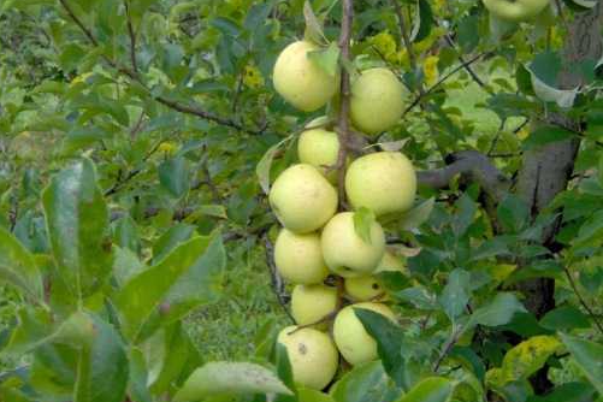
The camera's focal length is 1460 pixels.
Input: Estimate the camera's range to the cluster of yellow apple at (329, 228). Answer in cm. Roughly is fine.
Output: About 140 centimeters
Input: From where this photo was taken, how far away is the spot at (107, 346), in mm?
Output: About 852 millimeters
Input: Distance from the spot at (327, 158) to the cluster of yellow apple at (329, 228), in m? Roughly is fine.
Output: About 0.08 meters
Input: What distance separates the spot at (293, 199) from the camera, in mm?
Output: About 1404 millimeters
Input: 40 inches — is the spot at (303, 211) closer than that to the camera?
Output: No
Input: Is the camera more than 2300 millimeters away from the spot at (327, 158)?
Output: No
